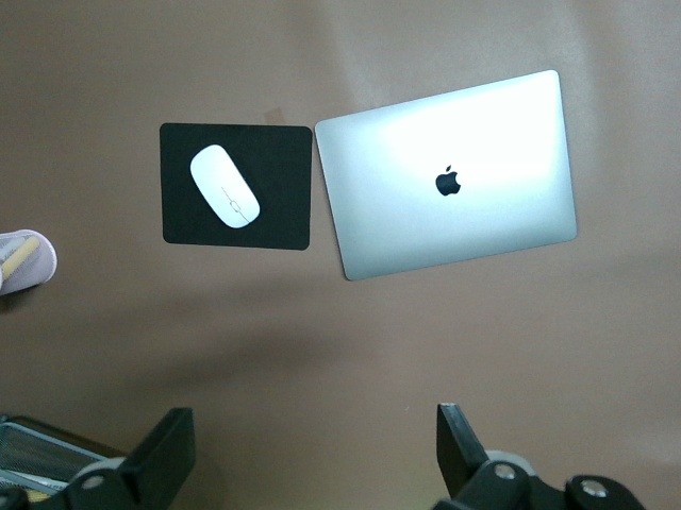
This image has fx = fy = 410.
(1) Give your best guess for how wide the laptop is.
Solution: My estimate is 210mm.
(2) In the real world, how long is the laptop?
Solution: close to 303mm
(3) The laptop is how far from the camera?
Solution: 524mm, roughly.
